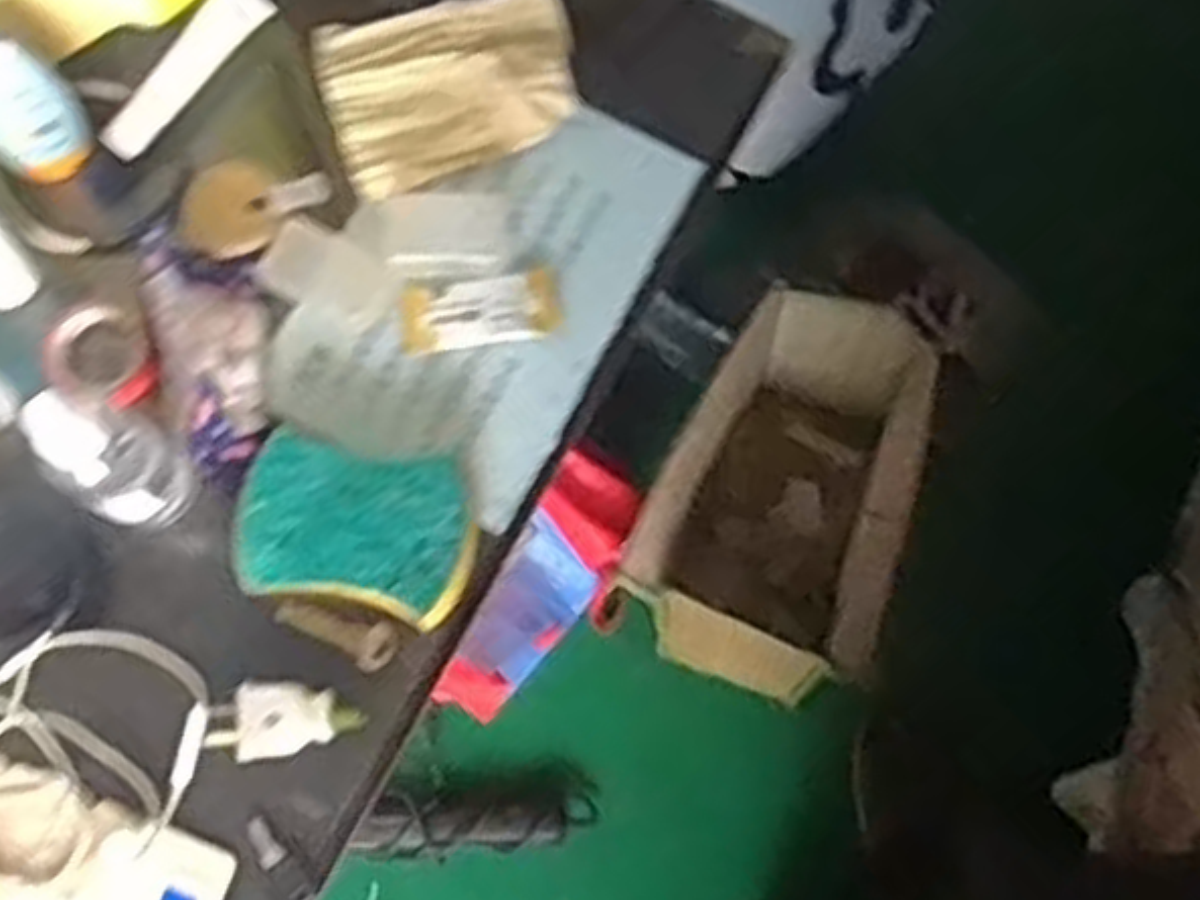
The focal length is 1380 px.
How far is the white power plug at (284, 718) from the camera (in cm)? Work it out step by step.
Endpoints: (211, 723), (362, 723)
True size ≈ 6.8 cm
Apparent size = 362 − 211 = 151 px
Distance from the camera = focal length × true size ÷ apparent size = 1380 × 6.8 ÷ 151 = 62.1 cm
